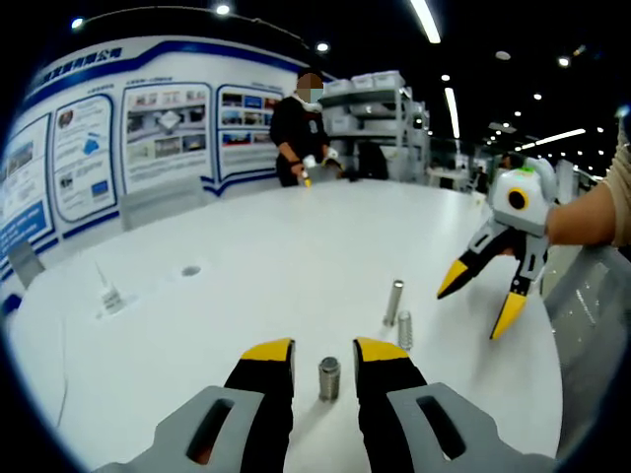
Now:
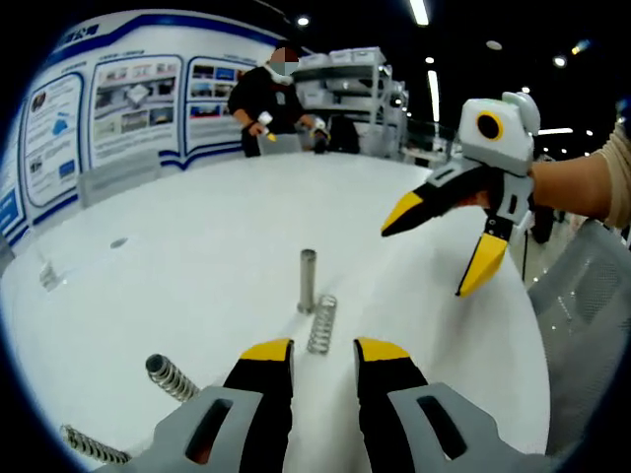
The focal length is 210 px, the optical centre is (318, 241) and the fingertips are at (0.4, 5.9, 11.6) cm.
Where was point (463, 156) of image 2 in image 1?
[495, 220]
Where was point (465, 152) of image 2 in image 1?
[497, 217]
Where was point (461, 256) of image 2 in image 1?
[493, 289]
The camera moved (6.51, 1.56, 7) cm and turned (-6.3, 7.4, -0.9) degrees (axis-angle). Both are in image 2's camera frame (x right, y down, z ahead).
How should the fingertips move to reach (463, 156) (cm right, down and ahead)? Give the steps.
Same point in image 1: (495, 220)
Lens distortion: too large to triangulate
Depth by eye ~ 16.6 cm
Right of the camera ~ 15.0 cm
Down from the camera ~ -8.8 cm
Offset = (right, down, depth) - fingertips = (15.0, -8.8, 16.6) - (0.4, 5.9, 11.6) = (14.6, -14.7, 5.0) cm
Would closing now pinch that exact spot? no
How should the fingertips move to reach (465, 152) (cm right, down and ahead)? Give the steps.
Same point in image 1: (497, 217)
Lens distortion: too large to triangulate
Depth by eye ~ 15.8 cm
Right of the camera ~ 14.7 cm
Down from the camera ~ -8.9 cm
Offset = (right, down, depth) - fingertips = (14.7, -8.9, 15.8) - (0.4, 5.9, 11.6) = (14.3, -14.8, 4.2) cm
Would closing now pinch that exact spot? no
